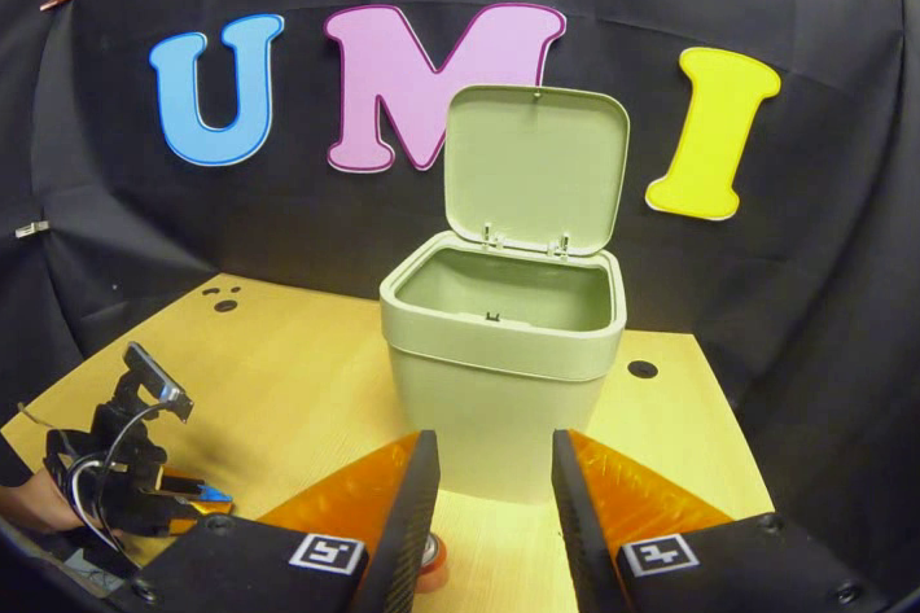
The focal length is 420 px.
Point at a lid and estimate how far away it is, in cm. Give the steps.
Position in the image: (533, 139)
Endpoints: (445, 157), (622, 178)
Size in the image = sqrt((622 - 445)^2 + (178 - 157)^2) = 178 px
Physical size ≈ 18.8 cm
Depth = focal length * physical size / size in the image = 420 * 18.8 / 178 = 44.4 cm
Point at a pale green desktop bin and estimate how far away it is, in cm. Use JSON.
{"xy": [539, 219], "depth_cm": 44.5}
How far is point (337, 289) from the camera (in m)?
0.783
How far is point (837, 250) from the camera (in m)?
0.574
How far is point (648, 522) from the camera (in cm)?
8.2
